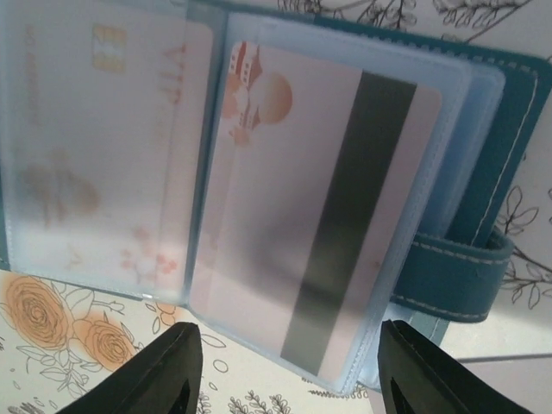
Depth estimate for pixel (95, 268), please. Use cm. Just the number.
12.8
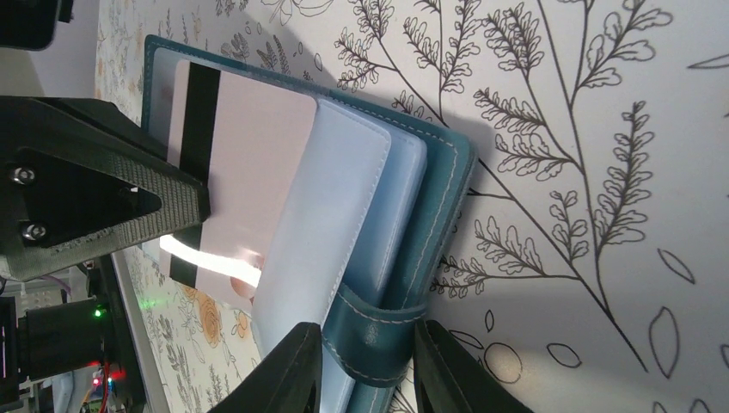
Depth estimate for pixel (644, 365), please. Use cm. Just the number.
6.4
